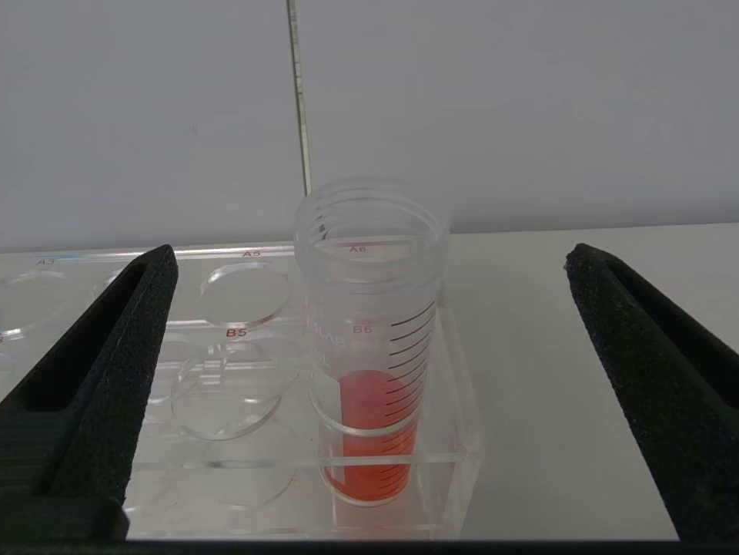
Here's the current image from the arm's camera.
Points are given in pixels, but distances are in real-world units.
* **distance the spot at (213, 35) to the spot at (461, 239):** 19 cm
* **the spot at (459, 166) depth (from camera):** 29 cm
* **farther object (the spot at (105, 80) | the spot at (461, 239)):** the spot at (461, 239)
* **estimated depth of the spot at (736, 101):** 28 cm
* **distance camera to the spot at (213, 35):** 23 cm
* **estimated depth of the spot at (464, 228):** 32 cm
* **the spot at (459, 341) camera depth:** 25 cm
